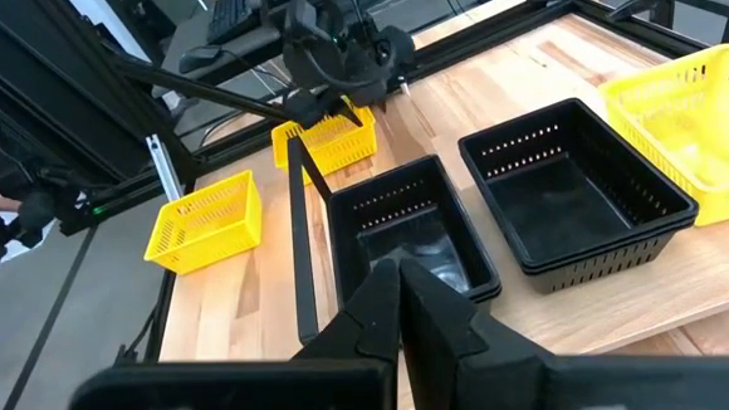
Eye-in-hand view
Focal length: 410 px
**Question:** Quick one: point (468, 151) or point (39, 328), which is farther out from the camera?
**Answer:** point (39, 328)

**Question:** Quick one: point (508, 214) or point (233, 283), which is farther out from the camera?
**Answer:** point (233, 283)

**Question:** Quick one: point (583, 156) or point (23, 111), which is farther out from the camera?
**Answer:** point (23, 111)

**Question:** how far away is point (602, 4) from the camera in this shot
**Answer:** 65.2 centimetres

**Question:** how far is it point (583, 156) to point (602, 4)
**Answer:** 43.2 centimetres

